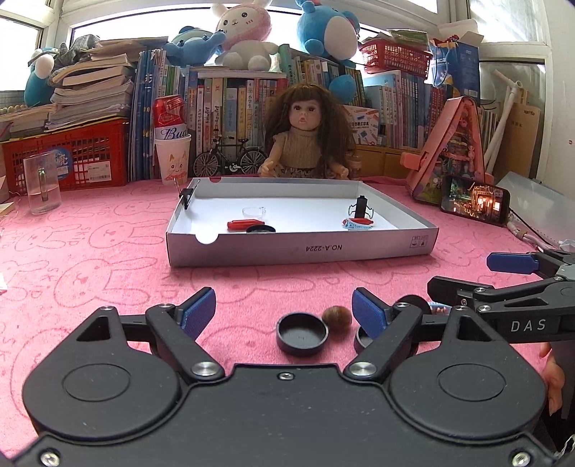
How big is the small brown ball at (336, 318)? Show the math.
Actual size ≈ 1.8 cm
Edge pixels: (328, 327), (346, 307)
Apparent size = √((346 − 328)² + (327 − 307)²) = 27 px
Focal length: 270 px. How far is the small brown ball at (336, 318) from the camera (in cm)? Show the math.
Distance = focal length × actual size / apparent size = 270 × 1.8 / 27 = 18.0 cm
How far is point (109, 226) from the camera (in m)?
0.306
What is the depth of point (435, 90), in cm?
65.5
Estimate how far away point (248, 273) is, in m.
0.239
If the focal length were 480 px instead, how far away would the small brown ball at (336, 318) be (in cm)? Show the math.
Distance = focal length × actual size / apparent size = 480 × 1.8 / 27 = 32.0 cm
